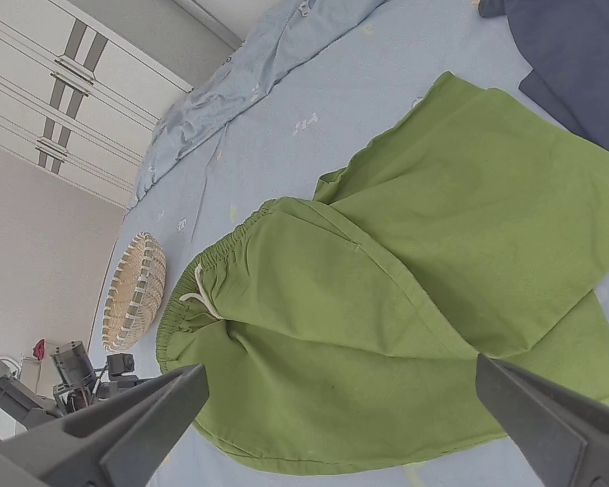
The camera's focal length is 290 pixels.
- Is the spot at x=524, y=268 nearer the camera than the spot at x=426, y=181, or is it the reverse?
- the spot at x=524, y=268
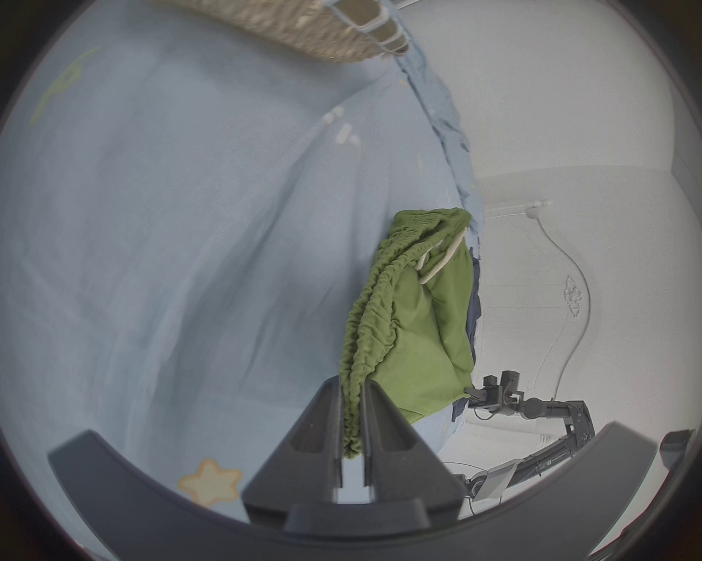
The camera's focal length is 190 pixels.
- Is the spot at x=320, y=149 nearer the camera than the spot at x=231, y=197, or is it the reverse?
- the spot at x=231, y=197
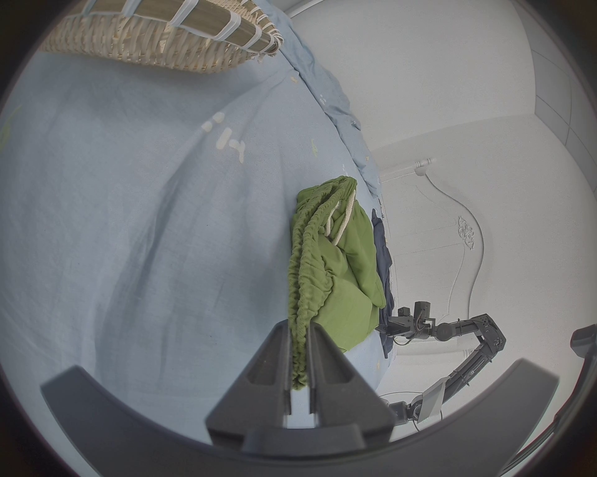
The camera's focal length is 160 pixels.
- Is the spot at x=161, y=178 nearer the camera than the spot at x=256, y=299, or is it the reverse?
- the spot at x=161, y=178
